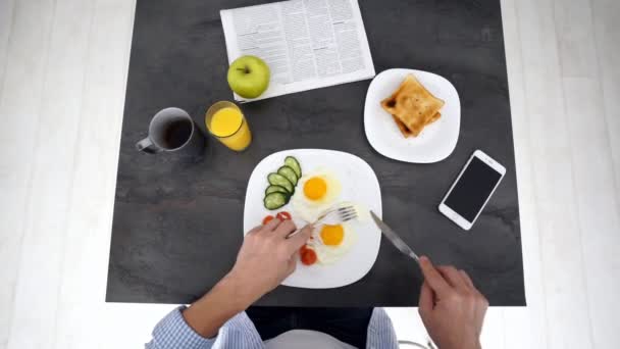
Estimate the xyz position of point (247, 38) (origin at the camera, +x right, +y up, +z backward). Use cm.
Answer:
(-18, 39, -109)

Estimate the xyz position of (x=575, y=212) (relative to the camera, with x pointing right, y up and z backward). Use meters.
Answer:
(1.28, -0.18, -1.81)

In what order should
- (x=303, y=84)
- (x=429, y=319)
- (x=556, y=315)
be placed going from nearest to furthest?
1. (x=429, y=319)
2. (x=303, y=84)
3. (x=556, y=315)

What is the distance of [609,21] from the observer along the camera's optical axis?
2.00 meters

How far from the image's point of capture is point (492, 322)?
170 centimetres

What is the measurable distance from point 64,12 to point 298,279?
2.00 m

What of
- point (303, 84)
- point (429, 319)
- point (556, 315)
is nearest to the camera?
point (429, 319)

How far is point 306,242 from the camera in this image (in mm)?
977

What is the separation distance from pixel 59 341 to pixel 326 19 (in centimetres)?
180

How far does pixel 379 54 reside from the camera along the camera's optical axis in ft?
3.56

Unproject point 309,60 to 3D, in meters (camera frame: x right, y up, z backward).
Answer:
(0.00, 0.33, -1.08)

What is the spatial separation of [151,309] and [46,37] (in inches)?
60.1

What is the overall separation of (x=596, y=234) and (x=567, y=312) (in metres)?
0.40

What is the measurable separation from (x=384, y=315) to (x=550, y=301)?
1.03 metres

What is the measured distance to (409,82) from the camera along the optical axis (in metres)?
1.04

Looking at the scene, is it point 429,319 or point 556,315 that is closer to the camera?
point 429,319

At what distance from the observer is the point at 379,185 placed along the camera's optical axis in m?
1.01

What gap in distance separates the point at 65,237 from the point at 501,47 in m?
1.97

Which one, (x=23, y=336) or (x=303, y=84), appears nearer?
(x=303, y=84)

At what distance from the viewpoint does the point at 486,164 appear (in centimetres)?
102

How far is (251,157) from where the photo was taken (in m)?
1.03

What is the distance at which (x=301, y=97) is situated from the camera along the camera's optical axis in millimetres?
1062

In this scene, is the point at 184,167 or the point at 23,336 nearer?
the point at 184,167
